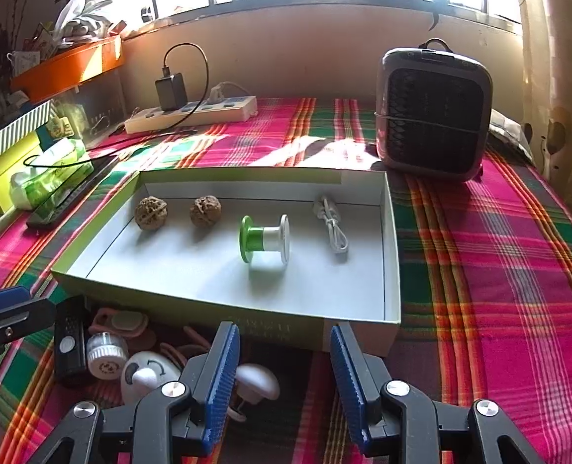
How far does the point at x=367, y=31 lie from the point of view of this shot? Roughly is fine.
48 centimeters
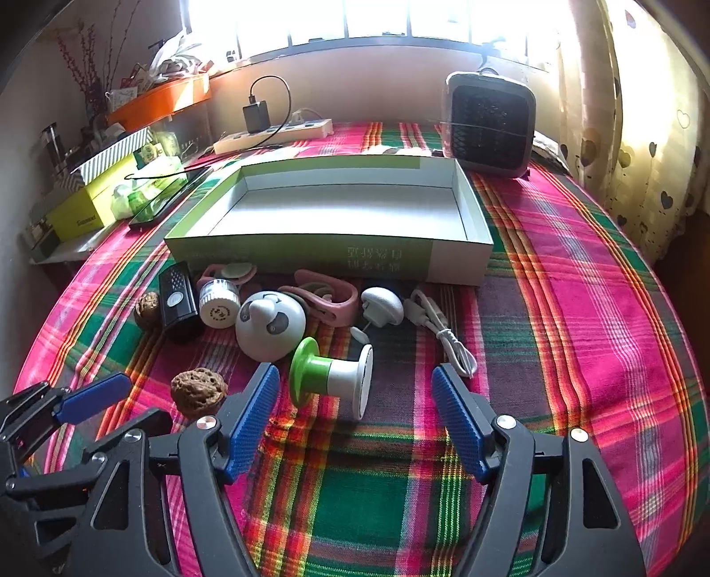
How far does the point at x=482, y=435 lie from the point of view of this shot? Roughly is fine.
7 centimeters
